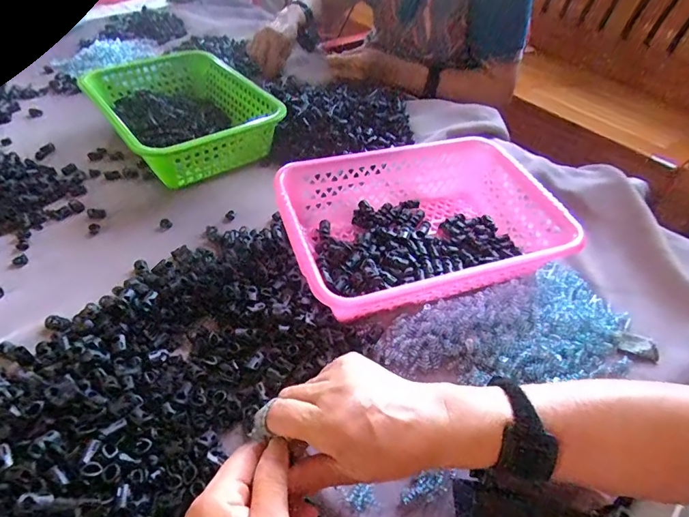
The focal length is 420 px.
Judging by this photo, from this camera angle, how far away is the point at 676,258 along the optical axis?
0.52 meters

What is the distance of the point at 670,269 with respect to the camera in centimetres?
50.5

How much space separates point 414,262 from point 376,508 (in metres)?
0.26

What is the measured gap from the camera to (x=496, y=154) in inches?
22.19

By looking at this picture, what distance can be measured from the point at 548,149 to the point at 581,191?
96.1 cm

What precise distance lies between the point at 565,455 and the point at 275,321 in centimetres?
26.9

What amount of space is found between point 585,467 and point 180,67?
83.1 cm

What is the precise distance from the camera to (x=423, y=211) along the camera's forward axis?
57.9 centimetres

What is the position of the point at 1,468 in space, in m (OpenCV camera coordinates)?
(-0.239, 0.146, 0.293)

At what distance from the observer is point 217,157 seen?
0.60 meters

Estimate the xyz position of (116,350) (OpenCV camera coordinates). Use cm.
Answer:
(-20.7, 8.3, 38.3)

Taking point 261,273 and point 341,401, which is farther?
point 261,273

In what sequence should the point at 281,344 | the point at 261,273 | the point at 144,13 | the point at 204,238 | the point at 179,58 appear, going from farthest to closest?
the point at 144,13
the point at 179,58
the point at 204,238
the point at 261,273
the point at 281,344

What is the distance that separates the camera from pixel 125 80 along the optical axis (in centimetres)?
72.0

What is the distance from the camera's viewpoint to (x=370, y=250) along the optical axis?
1.644 ft

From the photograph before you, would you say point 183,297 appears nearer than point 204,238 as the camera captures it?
Yes

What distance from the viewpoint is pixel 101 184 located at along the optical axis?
1.955 ft

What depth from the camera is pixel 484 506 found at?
309 mm

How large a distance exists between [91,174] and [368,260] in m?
0.43

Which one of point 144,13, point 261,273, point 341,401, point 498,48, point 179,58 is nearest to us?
point 341,401

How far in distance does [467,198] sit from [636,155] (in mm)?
977

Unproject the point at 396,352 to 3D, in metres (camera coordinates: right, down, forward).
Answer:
(0.052, 0.094, 0.418)
